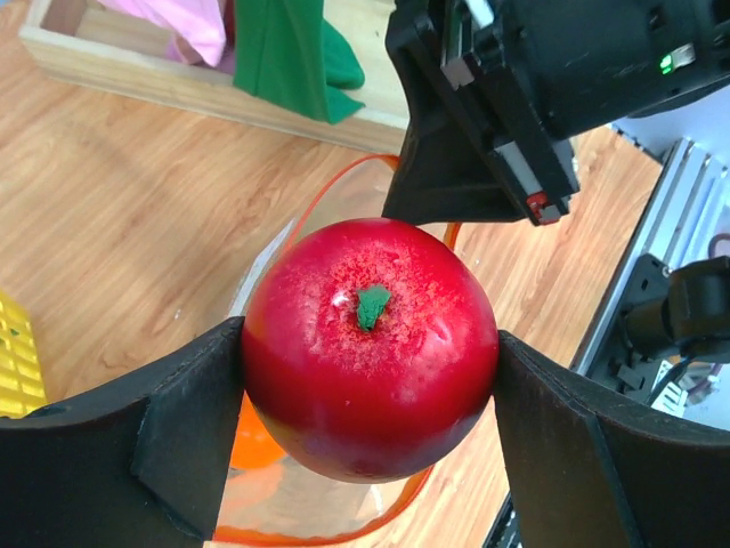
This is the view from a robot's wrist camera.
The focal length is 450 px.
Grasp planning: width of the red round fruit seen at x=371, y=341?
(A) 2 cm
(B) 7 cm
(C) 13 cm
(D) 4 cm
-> (B)
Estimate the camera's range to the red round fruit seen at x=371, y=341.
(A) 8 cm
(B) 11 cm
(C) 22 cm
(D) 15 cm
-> (B)
